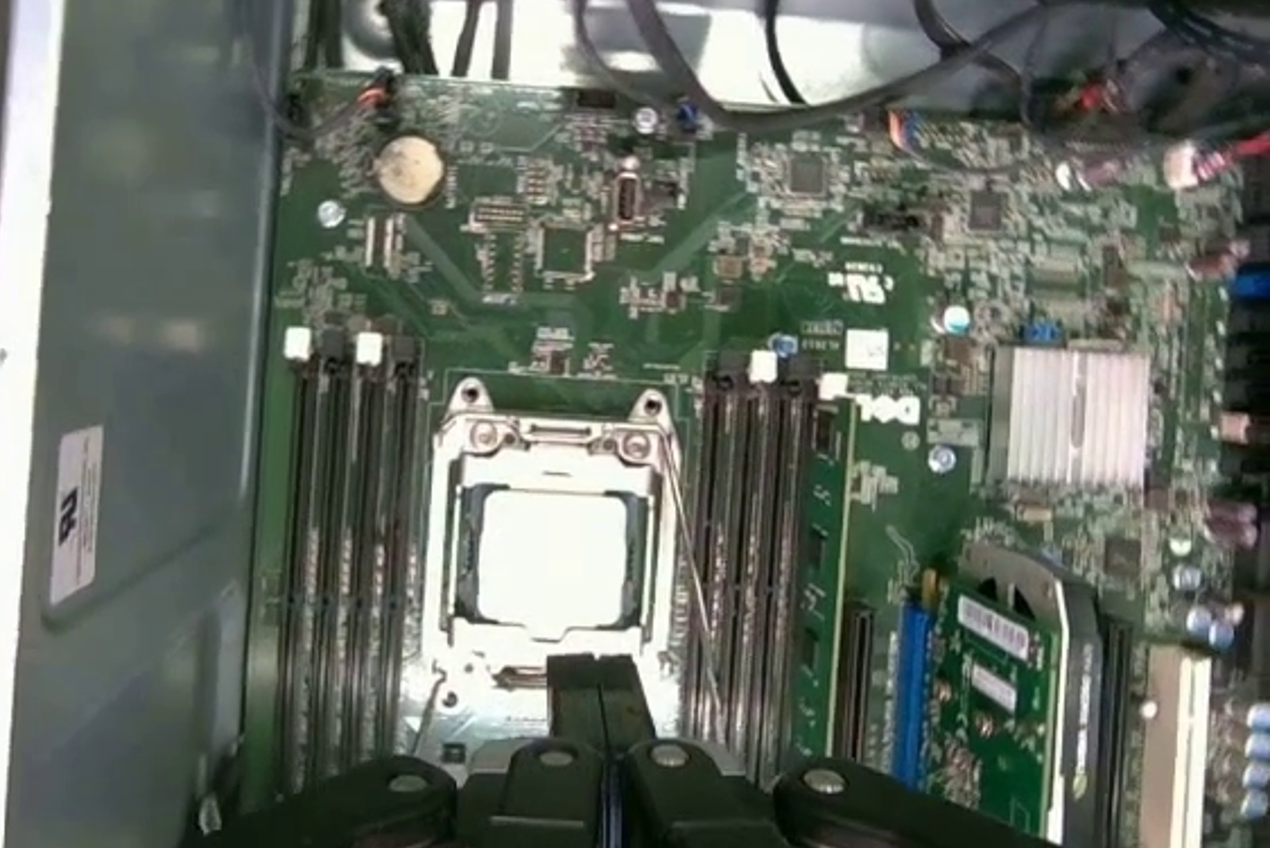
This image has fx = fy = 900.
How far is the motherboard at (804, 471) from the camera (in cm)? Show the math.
True size ≈ 30.3 cm
Opposite edges: (263, 433), (1225, 502)
Size in the image = √((1225 - 263)² + (502 - 433)²) = 964 px
Distance = focal length · true size / size in the image = 900 · 30.3 / 964 = 28.3 cm
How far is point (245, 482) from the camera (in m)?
0.265
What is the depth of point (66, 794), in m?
0.163
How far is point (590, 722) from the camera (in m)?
0.128
